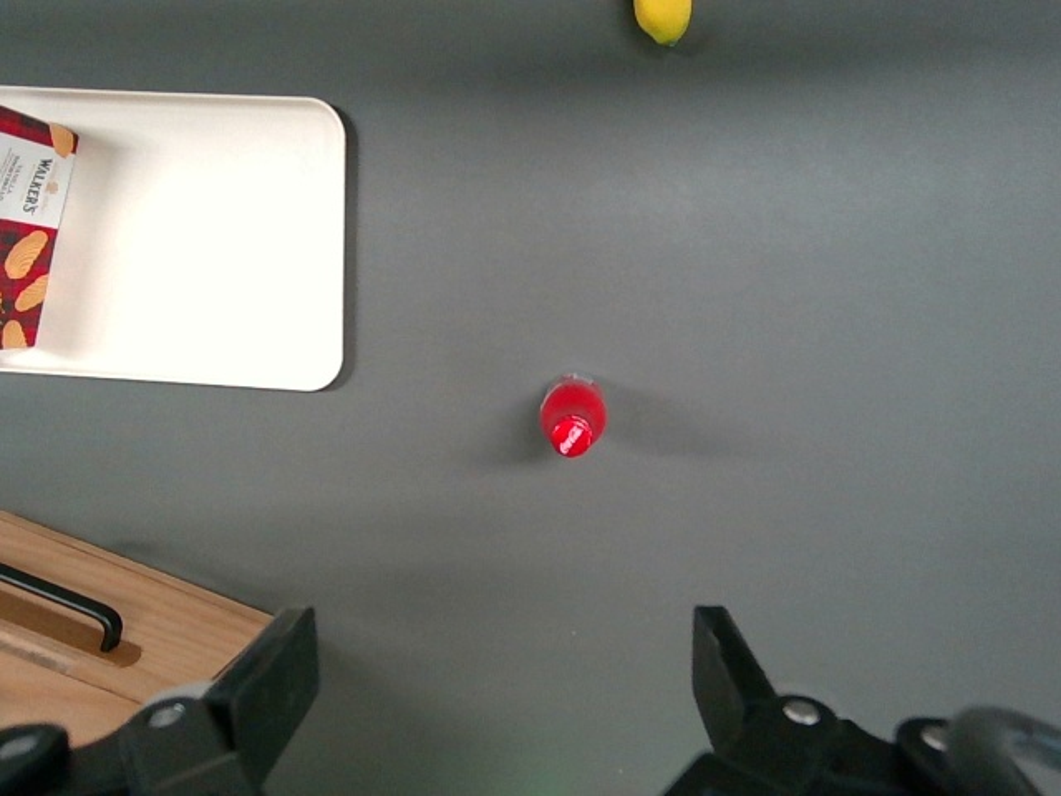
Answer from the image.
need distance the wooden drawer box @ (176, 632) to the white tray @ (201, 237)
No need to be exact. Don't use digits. Thirty-six centimetres
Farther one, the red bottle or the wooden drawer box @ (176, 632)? The wooden drawer box
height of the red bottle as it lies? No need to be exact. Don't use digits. Fifteen centimetres
